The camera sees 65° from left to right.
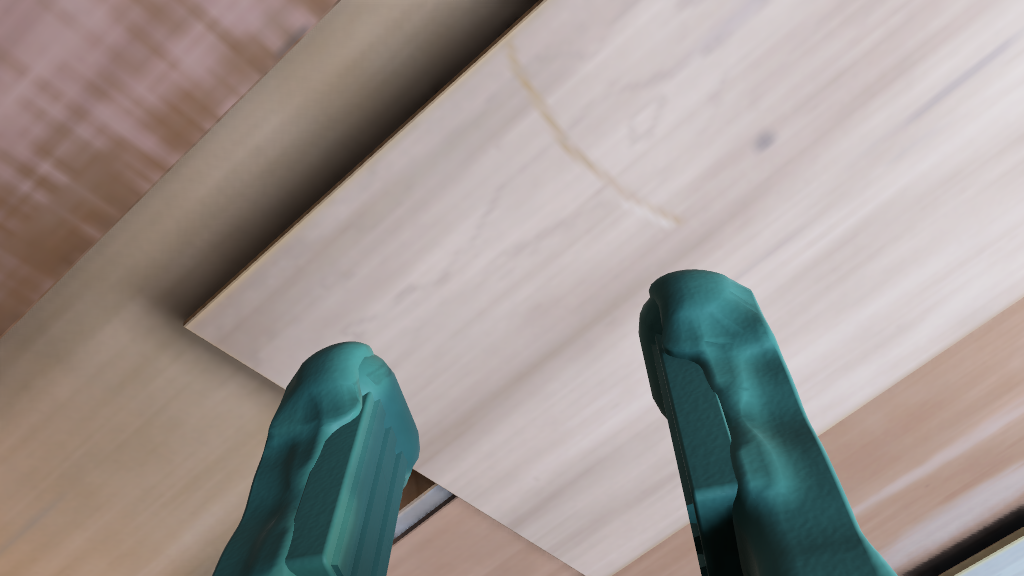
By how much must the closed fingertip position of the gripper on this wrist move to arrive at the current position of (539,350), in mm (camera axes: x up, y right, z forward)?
(-14, 10, 225)

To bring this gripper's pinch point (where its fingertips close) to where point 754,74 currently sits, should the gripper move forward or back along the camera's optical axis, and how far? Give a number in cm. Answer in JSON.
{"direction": "forward", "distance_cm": 17.2}

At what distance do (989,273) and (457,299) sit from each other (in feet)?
0.831

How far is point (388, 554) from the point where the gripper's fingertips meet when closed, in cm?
3.3

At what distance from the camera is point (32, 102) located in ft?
0.836

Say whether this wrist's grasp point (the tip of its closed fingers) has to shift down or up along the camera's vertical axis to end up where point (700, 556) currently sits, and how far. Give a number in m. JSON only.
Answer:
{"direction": "down", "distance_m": 0.017}

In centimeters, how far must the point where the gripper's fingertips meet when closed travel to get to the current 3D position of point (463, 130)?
17.5

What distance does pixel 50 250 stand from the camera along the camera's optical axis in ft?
0.930

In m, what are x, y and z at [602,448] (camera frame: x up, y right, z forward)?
(-0.078, 0.044, 0.391)

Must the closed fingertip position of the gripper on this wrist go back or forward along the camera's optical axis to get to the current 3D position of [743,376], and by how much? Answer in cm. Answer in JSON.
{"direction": "back", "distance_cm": 2.6}

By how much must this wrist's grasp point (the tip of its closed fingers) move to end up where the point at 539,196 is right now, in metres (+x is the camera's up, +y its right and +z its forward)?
(0.047, 0.009, 0.182)

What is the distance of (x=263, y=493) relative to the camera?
104 mm

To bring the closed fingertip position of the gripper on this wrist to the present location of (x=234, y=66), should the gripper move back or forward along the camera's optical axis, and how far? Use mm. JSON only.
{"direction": "forward", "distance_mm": 139}

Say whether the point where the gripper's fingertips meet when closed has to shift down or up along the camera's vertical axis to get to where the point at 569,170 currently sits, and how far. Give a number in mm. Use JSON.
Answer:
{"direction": "up", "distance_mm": 57}

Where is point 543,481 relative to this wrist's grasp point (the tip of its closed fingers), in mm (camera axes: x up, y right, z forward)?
(-82, 14, 273)

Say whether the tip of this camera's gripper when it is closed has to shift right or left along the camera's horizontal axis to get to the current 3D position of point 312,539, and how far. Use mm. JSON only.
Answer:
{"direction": "left", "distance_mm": 24}

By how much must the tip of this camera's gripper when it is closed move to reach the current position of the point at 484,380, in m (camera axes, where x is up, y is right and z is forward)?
(-0.027, -0.014, 0.228)

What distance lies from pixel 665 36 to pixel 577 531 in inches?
10.21

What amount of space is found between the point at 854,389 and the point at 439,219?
0.239 m

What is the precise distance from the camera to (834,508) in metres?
0.078
